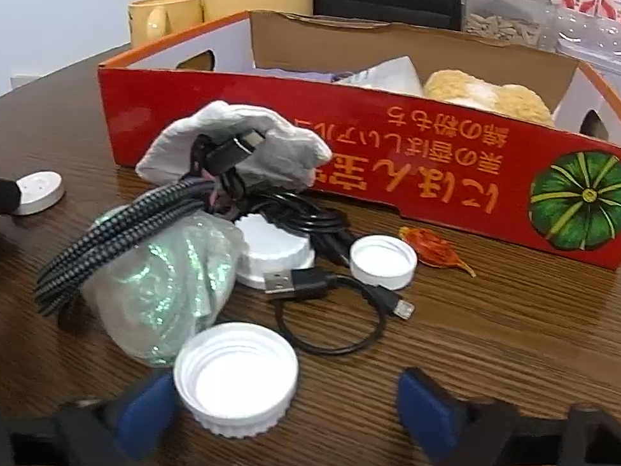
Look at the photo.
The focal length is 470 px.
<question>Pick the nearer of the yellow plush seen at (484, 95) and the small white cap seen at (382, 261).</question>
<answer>small white cap</answer>
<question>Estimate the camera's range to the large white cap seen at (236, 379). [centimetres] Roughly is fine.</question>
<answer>15</answer>
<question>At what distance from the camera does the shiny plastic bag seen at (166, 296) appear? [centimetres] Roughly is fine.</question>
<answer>16</answer>
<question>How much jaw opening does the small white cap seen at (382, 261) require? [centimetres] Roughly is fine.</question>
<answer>3</answer>
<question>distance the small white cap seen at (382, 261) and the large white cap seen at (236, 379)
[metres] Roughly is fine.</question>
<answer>0.09</answer>
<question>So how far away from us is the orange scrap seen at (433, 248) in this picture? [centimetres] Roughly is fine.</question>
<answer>22</answer>
